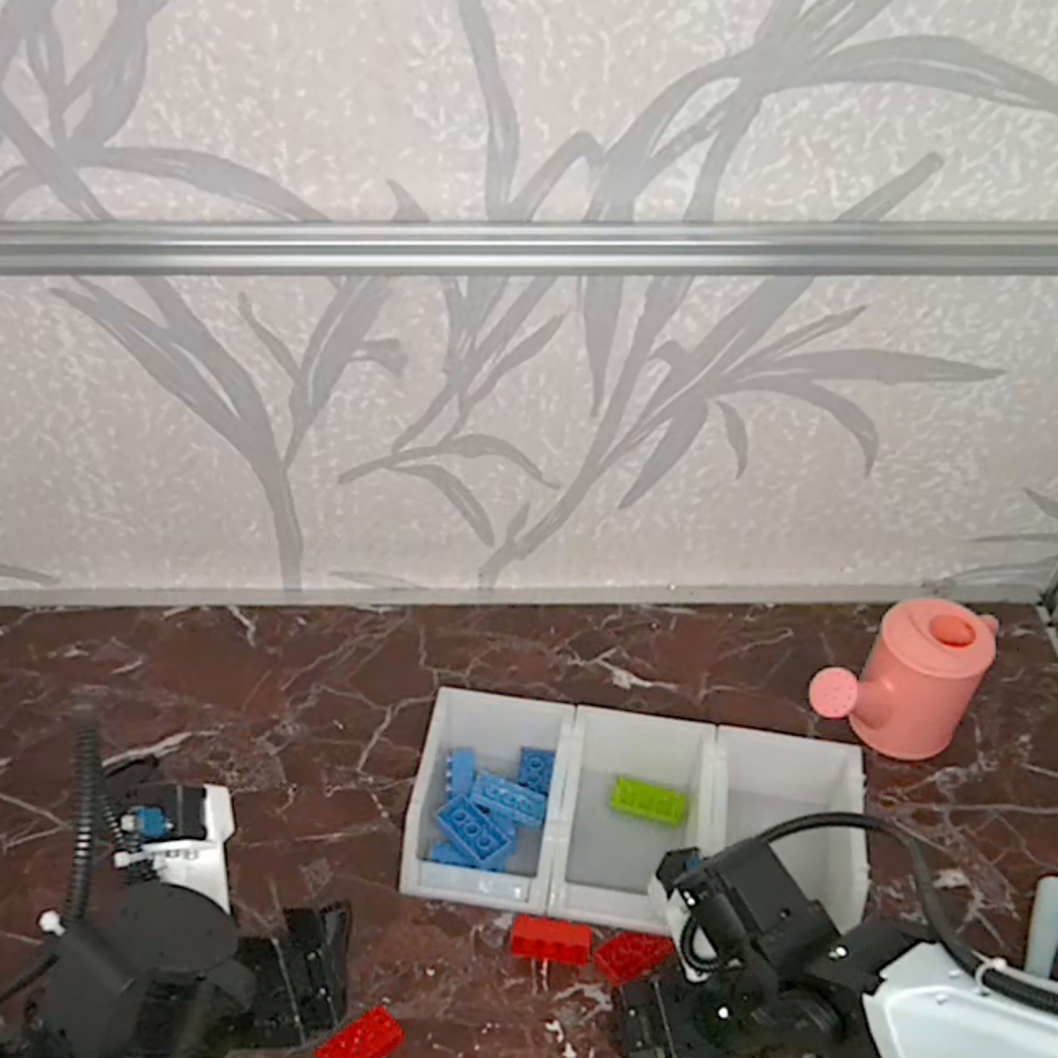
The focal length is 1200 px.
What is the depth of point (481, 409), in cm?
110.8
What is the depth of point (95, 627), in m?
1.220
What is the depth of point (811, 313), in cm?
103.7
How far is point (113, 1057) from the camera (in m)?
0.503
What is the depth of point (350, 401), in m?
1.096
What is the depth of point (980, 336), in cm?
105.5
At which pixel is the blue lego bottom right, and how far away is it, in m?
(478, 831), 0.995 m
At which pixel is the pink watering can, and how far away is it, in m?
(914, 697), 1.046 m
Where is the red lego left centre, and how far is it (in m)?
(352, 1053), 0.905 m
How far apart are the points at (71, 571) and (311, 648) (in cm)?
27.0
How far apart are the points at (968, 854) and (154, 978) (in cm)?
79.3
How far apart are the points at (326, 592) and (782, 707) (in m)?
0.477
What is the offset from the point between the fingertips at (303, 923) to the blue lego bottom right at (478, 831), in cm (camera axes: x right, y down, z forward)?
11.2, -2.6, 27.8
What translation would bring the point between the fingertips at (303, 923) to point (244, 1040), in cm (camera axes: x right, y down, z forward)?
-1.7, 4.0, -10.7
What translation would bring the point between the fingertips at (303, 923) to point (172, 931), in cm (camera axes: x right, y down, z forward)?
-3.3, -3.3, -20.1
